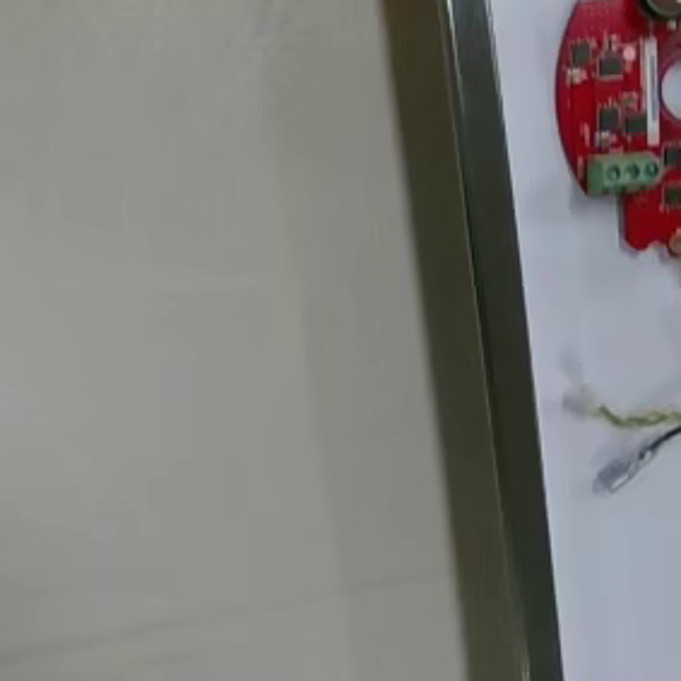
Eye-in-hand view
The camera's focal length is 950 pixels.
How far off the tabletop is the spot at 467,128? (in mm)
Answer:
18
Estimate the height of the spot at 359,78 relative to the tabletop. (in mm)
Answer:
0
